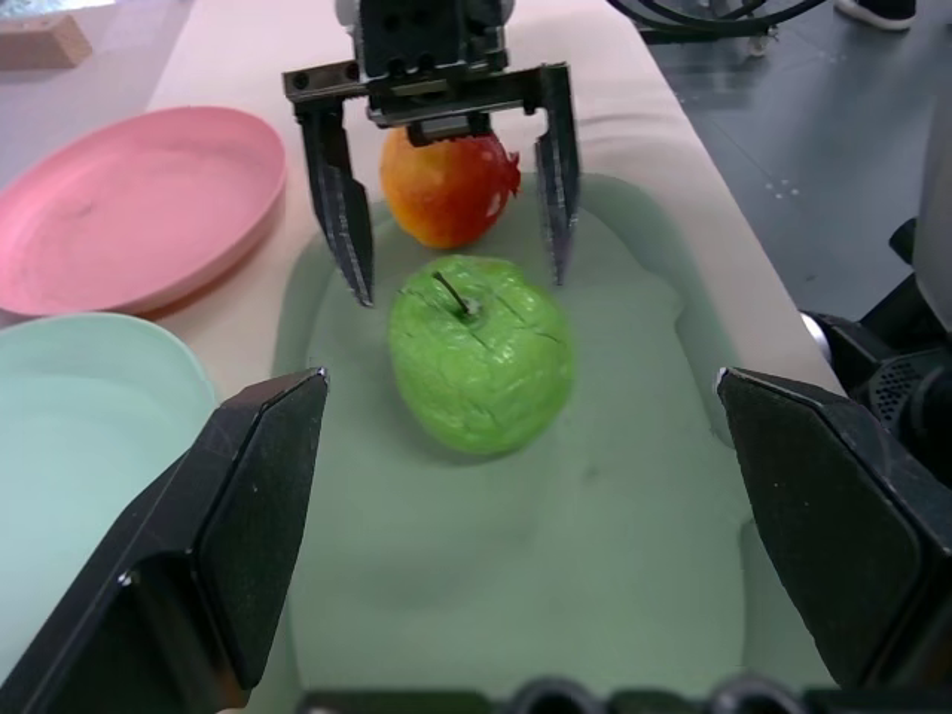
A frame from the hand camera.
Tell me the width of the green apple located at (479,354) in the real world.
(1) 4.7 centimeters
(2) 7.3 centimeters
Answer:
2
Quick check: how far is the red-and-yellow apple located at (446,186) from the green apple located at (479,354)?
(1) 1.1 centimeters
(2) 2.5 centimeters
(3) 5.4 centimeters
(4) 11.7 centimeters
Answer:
4
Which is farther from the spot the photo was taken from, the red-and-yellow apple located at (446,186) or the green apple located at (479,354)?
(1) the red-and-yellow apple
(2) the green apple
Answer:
1
